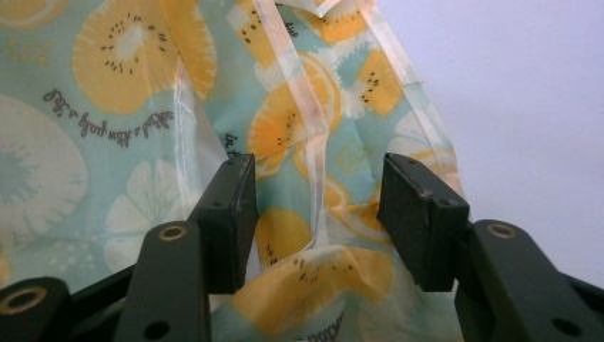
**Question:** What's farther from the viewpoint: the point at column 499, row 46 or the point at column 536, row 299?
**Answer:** point at column 499, row 46

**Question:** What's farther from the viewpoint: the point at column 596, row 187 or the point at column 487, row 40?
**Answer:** point at column 487, row 40

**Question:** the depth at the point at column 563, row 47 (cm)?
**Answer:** 14.1

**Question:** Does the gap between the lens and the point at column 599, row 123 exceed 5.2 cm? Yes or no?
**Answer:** yes

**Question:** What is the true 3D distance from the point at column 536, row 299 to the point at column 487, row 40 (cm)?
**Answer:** 13.3

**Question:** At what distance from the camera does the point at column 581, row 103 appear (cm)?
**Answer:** 12.6

